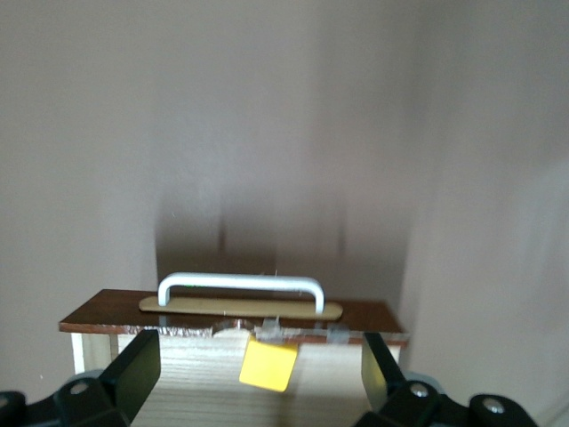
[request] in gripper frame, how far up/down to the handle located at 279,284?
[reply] 1.4 inches down
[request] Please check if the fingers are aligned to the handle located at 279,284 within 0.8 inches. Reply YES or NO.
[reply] NO
